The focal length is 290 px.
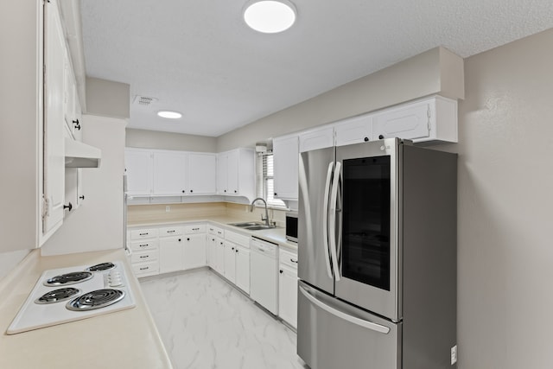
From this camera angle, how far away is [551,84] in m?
1.75

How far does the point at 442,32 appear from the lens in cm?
179

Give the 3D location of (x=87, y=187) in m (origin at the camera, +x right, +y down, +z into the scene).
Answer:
(-1.71, 0.03, 2.60)

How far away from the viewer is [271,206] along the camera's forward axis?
14.2 ft

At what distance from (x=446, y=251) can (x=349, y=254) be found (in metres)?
0.69

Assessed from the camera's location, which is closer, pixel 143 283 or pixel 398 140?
pixel 398 140

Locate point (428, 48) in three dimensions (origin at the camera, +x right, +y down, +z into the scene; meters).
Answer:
(1.05, -0.94, 2.00)

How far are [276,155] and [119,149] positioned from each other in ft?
5.73

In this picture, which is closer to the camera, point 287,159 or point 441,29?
point 441,29

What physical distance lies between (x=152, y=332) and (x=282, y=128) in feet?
9.07

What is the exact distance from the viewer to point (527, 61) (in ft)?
6.04

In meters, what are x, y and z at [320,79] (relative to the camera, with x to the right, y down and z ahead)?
(0.40, -0.94, 2.57)

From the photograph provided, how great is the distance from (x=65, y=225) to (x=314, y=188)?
2.19 m

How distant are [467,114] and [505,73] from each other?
319 mm

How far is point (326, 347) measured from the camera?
212 centimetres

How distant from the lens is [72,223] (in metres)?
2.54

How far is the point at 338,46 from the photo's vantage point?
1.99 m

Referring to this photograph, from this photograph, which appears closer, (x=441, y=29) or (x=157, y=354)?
(x=157, y=354)

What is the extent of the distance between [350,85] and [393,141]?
1071 millimetres

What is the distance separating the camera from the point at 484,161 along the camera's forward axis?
2.03 metres

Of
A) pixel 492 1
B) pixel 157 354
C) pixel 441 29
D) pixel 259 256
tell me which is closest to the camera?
pixel 157 354

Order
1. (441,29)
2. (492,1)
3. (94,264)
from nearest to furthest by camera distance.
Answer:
(492,1)
(441,29)
(94,264)

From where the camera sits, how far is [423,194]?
1852 mm
